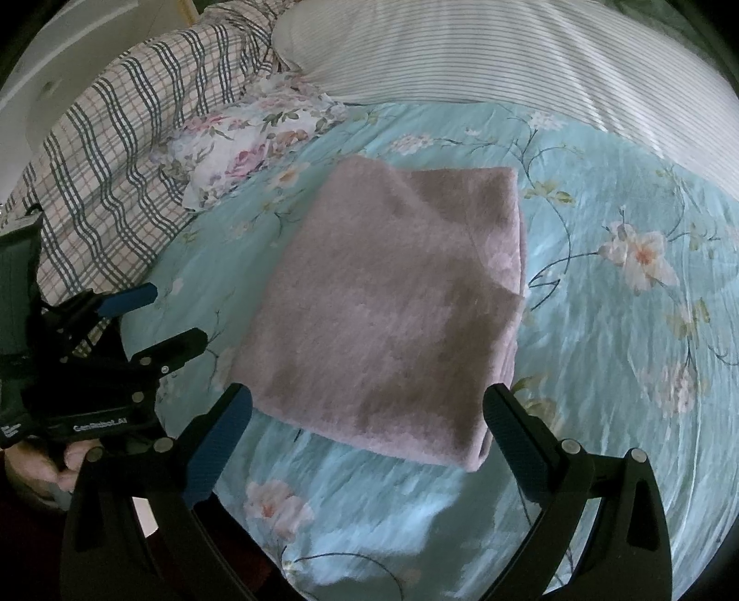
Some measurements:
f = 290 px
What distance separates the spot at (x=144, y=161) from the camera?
Around 426 millimetres.
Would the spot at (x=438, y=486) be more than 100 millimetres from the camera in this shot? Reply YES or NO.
YES
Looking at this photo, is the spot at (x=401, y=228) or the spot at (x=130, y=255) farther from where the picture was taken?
Probably the spot at (x=130, y=255).
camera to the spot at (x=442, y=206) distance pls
Maybe 273 millimetres.
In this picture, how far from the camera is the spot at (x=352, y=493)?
That's 171 millimetres.
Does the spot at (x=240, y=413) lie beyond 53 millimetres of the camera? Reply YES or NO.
YES
